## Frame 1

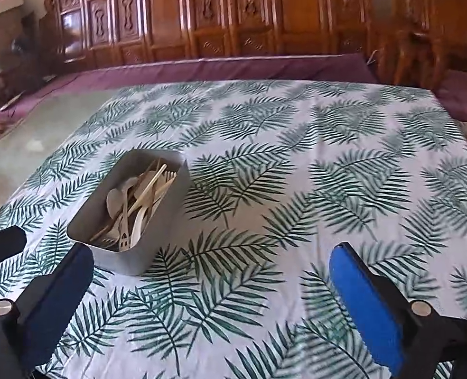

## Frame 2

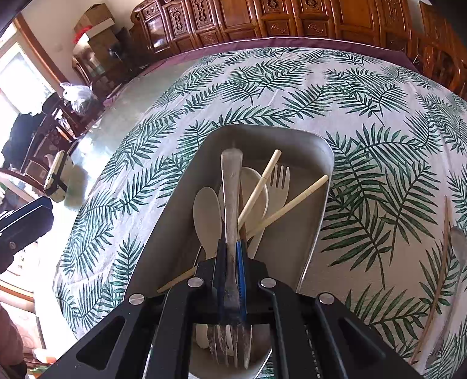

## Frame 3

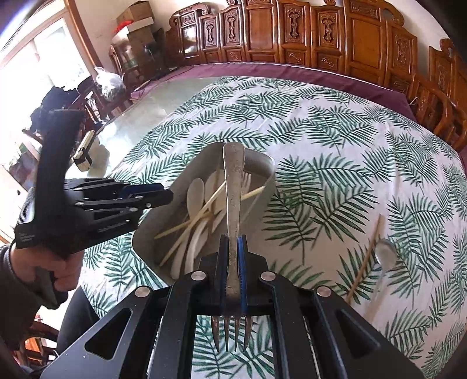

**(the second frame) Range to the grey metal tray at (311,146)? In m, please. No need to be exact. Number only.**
0.15

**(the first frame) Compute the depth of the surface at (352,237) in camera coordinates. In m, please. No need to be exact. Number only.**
0.37

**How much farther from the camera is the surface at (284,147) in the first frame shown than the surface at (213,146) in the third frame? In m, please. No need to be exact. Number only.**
0.25

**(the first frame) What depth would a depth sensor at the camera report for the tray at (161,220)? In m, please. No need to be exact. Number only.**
0.39

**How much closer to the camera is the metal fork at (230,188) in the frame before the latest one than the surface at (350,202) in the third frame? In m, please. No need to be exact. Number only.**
0.09

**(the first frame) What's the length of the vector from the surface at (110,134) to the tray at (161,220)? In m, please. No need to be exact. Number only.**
0.37

